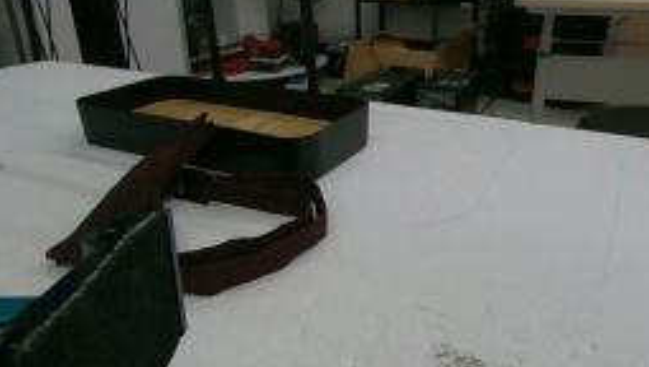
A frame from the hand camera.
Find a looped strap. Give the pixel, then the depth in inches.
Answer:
(197,212), 12.0 inches
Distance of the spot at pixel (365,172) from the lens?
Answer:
13.7 inches
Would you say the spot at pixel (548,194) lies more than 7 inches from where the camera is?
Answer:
yes
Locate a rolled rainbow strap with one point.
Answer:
rolled rainbow strap not visible
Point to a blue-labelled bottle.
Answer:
not in this picture
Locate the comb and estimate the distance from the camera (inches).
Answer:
no comb in this image
